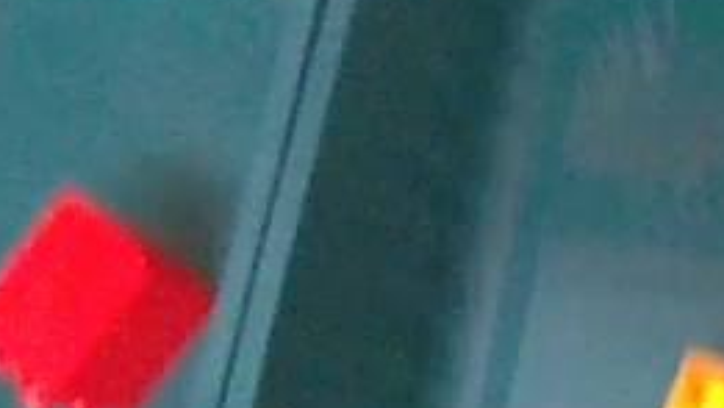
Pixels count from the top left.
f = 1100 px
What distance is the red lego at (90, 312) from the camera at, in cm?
24.0
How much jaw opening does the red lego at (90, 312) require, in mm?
43
